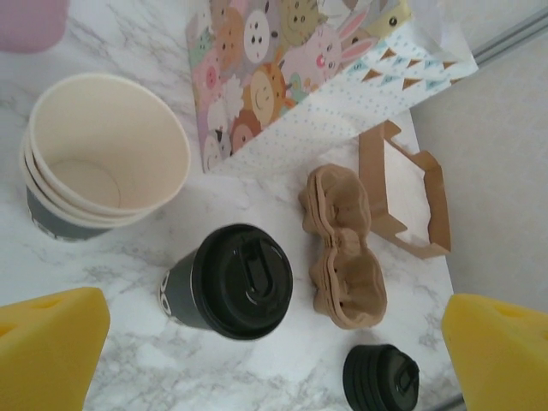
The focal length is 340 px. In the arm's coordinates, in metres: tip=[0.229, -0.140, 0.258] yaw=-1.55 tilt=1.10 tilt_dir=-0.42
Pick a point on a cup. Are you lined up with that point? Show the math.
Cup: pixel (231, 287)
Spot straight below the gripper: (81, 334)
Gap right in the image ≈ 0.064 m
Gap up in the image ≈ 0.031 m
Image right, in the arm's axes = (cos(yaw), sin(yaw)) = (cos(-1.55), sin(-1.55)) = (0.021, -1.000)
Image up, in the arm's axes = (-sin(yaw), cos(yaw)) = (1.000, 0.021)
Move = gap right × image right + gap up × image up = 0.064 × (0.021, -1.000) + 0.031 × (1.000, 0.021) = (0.032, -0.063) m
Target = tip + move = (0.229, -0.140) + (0.032, -0.063) = (0.261, -0.203) m
Length of the move = √(0.032² + (-0.063)²) = 0.071 m
Lined up (within 0.02 m)? 0.071 ≥ 0.02, so no
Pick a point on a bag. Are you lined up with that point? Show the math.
Bag: pixel (292, 83)
Spot straight below the gripper: (81, 334)
Gap right in the image ≈ 0.084 m
Gap up in the image ≈ 0.196 m
Image right, in the arm's axes = (cos(yaw), sin(yaw)) = (cos(-1.55), sin(-1.55)) = (0.021, -1.000)
Image up, in the arm's axes = (-sin(yaw), cos(yaw)) = (1.000, 0.021)
Move = gap right × image right + gap up × image up = 0.084 × (0.021, -1.000) + 0.196 × (1.000, 0.021) = (0.198, -0.080) m
Target = tip + move = (0.229, -0.140) + (0.198, -0.080) = (0.427, -0.220) m
Length of the move = √(0.198² + (-0.080)²) = 0.214 m
Lined up (within 0.02 m)? 0.214 ≥ 0.02, so no
